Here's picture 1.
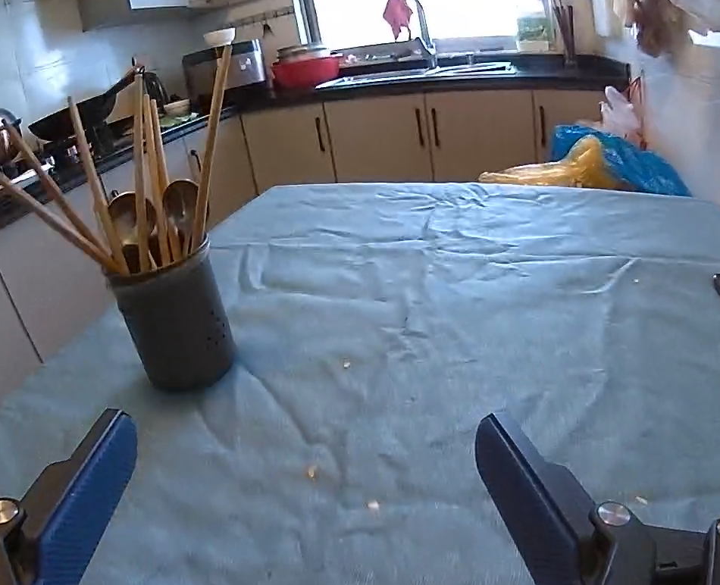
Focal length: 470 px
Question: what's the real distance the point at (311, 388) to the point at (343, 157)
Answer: about 57.8 inches

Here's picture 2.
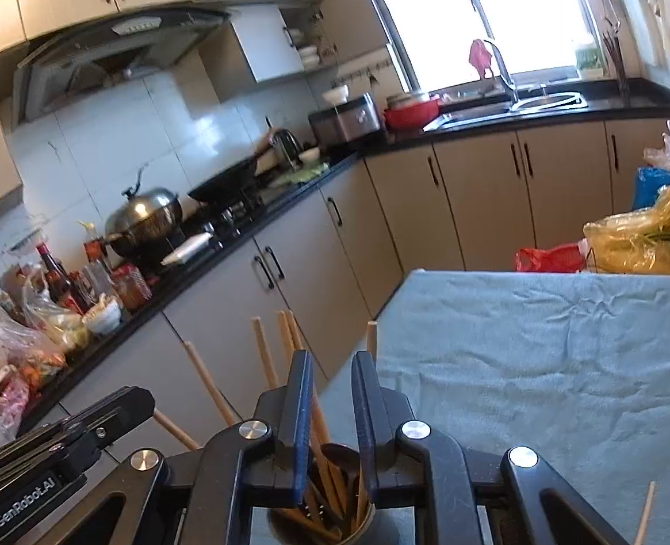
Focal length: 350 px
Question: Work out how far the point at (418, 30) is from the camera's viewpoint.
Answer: about 64.8 inches

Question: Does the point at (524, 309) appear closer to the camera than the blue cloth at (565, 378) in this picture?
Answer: no

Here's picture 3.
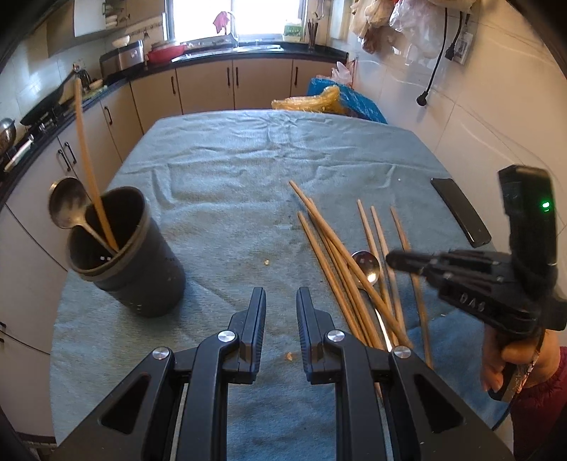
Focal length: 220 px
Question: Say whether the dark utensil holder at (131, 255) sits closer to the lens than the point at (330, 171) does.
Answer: yes

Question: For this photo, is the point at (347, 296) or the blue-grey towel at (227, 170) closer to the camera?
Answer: the point at (347, 296)

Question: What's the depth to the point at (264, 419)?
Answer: about 5.3 inches

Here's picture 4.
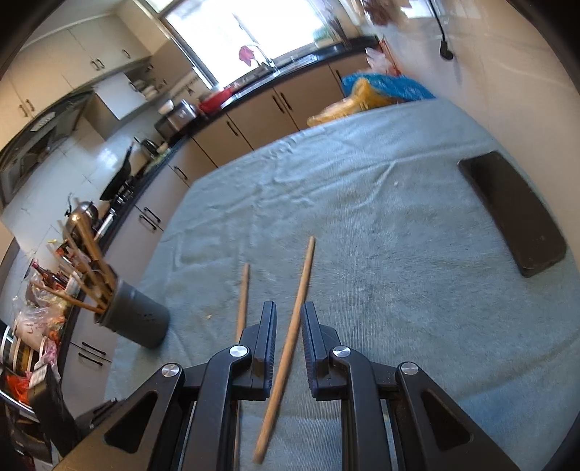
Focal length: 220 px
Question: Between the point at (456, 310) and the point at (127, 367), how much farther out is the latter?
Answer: about 5.7 inches

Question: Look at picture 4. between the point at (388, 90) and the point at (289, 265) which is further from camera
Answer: the point at (388, 90)

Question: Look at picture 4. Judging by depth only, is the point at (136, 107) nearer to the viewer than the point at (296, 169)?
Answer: no

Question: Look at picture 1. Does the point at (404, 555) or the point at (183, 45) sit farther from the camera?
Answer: the point at (183, 45)

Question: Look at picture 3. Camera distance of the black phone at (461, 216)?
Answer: about 11.5 inches

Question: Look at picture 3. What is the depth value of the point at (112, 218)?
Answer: about 5.8 inches

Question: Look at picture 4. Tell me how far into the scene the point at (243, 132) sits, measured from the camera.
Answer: about 54.0 inches

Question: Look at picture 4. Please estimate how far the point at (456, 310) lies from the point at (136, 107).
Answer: about 81.0 inches

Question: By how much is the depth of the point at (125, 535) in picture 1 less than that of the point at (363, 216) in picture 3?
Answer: 2.6 inches

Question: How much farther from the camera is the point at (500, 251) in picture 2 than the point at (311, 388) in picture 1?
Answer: 46.2 inches

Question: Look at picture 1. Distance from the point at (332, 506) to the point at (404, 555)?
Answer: about 2.0 inches

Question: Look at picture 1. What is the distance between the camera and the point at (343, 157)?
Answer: about 65.8 inches

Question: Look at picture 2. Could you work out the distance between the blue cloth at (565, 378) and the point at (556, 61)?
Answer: about 70.7 inches

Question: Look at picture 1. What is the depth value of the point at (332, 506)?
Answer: about 9.1 inches

